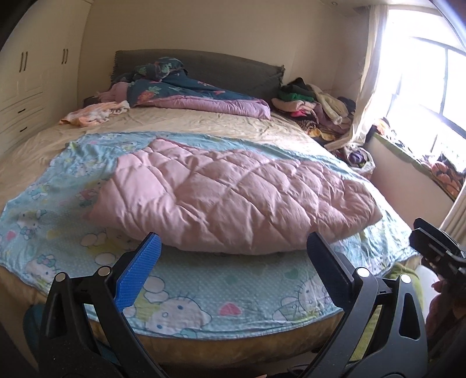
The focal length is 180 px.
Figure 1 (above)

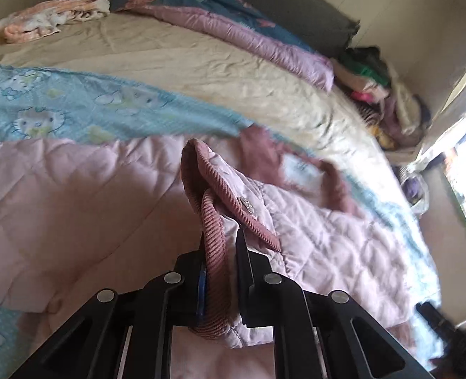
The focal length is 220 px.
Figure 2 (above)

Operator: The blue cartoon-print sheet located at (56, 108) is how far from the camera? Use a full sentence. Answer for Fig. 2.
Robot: The image puts the blue cartoon-print sheet located at (56, 108) at a depth of 0.222 m.
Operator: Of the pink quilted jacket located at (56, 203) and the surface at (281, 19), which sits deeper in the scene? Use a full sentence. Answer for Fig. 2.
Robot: Comparing the surface at (281, 19) and the pink quilted jacket located at (56, 203), the more distant object is the surface at (281, 19).
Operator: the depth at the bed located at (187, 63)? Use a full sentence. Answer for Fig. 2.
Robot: The bed located at (187, 63) has a depth from the camera of 0.491 m.
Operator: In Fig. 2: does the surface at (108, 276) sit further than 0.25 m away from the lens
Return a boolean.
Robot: False
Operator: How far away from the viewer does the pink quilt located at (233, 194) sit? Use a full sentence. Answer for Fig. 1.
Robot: Relative to the camera, the pink quilt located at (233, 194) sits at a depth of 0.259 m.
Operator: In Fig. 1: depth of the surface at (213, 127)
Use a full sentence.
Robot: The camera is separated from the surface at (213, 127) by 0.921 m.
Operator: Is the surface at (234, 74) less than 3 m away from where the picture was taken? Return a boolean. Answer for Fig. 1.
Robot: True
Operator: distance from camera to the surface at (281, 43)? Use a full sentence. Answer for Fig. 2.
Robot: The camera is separated from the surface at (281, 43) by 0.857 m.
